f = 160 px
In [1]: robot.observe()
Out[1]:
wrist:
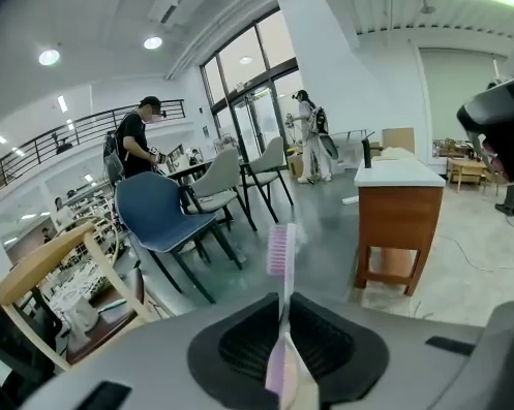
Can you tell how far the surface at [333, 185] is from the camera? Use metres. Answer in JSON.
{"answer_m": 2.15}
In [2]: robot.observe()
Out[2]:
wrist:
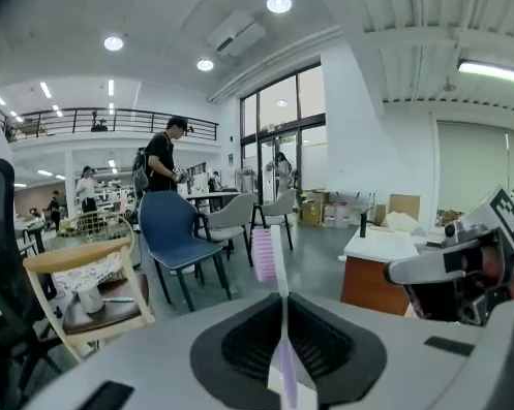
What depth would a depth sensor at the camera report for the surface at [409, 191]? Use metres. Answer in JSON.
{"answer_m": 2.18}
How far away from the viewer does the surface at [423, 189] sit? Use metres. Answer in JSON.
{"answer_m": 1.98}
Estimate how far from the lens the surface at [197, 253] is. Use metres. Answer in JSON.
{"answer_m": 0.97}
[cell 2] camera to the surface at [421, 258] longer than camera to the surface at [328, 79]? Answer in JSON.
{"answer": false}
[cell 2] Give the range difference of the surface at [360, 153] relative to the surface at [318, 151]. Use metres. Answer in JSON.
{"answer_m": -1.07}
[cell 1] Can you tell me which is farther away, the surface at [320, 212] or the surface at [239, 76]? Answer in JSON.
{"answer": "surface at [239, 76]"}
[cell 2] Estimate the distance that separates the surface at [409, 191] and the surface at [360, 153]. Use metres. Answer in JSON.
{"answer_m": 1.28}
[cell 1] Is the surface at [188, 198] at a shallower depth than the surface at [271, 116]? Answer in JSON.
{"answer": true}
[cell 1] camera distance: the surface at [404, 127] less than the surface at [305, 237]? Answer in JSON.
{"answer": false}
